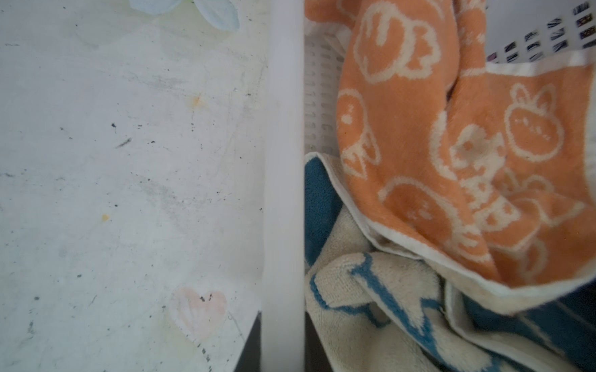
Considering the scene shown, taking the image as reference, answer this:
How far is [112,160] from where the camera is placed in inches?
5.89

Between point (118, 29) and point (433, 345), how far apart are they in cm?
28.2

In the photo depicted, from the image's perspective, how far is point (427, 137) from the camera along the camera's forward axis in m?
0.109

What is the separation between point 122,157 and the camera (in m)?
0.152

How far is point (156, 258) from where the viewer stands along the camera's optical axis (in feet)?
0.480

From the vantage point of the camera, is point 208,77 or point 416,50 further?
point 208,77

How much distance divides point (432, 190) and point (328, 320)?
3.62 inches

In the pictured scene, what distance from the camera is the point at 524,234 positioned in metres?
0.126

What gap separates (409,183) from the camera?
0.391 ft

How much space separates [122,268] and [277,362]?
13.3cm

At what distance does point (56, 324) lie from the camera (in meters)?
0.122

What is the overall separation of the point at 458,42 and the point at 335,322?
6.95 inches

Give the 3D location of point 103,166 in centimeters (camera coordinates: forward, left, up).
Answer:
(14.7, 13.5, 1.3)

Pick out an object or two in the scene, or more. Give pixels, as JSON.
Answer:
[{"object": "orange towel", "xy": [455, 139]}]

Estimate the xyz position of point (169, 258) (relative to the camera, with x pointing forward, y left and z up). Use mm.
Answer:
(149, 90, -47)

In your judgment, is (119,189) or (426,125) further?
(119,189)

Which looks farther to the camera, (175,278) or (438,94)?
(175,278)

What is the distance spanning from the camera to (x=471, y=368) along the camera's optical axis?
10.7 centimetres
